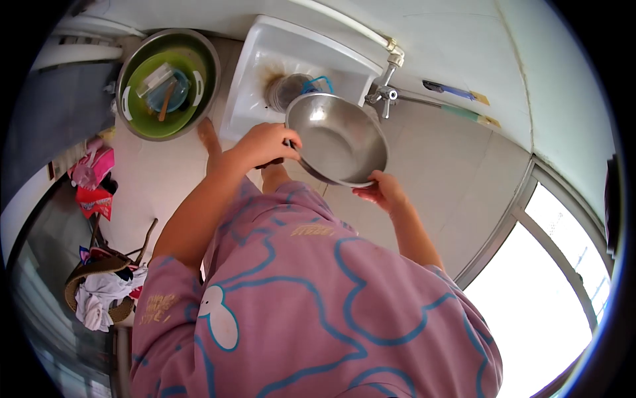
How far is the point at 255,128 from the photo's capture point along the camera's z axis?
1.118ft

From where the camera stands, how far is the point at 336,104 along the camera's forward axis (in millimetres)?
506

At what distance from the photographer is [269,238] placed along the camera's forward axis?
0.797 ft

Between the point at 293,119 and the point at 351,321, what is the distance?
0.432 metres

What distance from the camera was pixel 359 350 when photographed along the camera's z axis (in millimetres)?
133

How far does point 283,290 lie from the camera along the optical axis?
161 mm

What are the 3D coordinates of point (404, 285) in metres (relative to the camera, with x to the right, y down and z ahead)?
(0.098, 0.082, 0.182)

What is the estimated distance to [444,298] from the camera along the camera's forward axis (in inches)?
6.65

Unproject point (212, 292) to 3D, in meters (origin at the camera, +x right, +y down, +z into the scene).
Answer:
(-0.083, 0.075, 0.150)

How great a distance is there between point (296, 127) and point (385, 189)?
0.851 ft

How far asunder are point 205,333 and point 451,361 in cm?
21.3

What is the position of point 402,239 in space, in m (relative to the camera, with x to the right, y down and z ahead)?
(0.193, 0.069, 0.388)

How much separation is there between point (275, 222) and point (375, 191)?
0.933 feet

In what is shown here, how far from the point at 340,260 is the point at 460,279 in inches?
25.43

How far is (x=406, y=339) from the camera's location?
0.134m

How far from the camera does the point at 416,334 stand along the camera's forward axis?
135mm

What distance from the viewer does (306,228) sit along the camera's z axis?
0.839 feet
